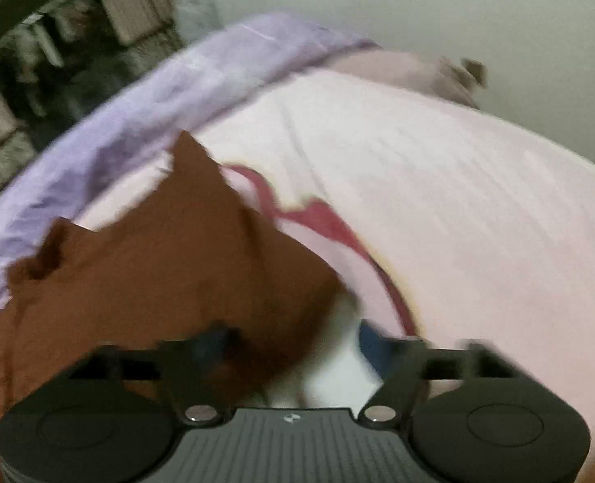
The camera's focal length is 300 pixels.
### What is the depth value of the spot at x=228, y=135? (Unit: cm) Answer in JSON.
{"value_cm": 44.0}

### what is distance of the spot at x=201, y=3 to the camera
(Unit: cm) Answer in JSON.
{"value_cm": 165.3}

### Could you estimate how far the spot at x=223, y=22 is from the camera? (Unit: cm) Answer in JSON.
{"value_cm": 179.1}

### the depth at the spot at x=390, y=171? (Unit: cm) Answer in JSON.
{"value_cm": 26.5}

